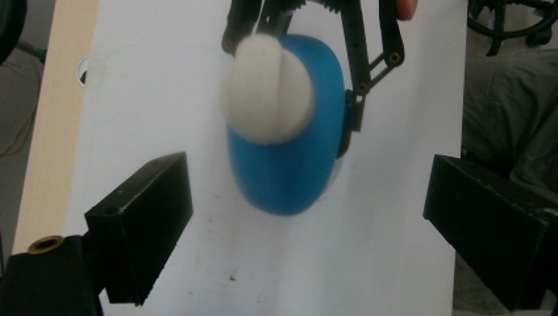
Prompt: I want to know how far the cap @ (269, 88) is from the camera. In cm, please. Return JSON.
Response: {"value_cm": 9.1}

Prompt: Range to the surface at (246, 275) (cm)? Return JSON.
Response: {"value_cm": 35.2}

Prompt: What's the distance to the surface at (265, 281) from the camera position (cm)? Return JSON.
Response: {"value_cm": 34.9}

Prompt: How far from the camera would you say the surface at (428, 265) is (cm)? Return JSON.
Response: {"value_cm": 33.0}

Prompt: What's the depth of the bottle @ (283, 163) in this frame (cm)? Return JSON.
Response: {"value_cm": 10.8}

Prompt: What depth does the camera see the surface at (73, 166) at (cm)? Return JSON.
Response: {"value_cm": 39.9}

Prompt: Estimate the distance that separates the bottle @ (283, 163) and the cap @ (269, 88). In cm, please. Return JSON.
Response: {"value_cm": 3.0}

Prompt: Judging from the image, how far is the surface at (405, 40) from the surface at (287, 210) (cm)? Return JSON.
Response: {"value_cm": 32.3}

